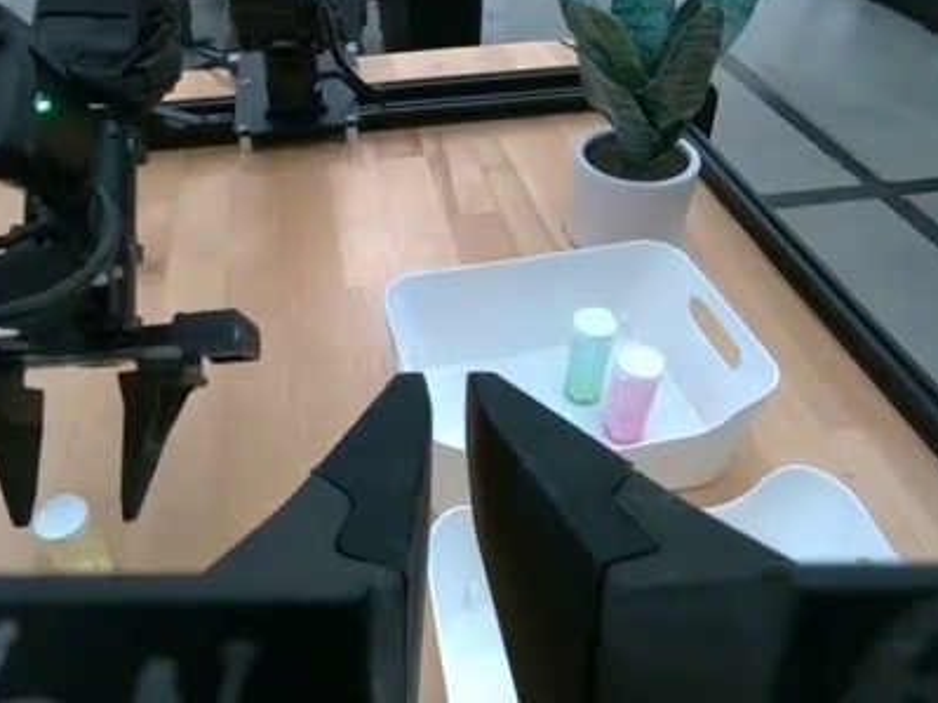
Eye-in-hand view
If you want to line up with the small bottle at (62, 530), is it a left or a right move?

left

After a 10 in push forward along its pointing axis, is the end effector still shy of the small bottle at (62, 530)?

no

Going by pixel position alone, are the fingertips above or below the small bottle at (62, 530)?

above

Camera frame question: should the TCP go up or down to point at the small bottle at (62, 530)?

down

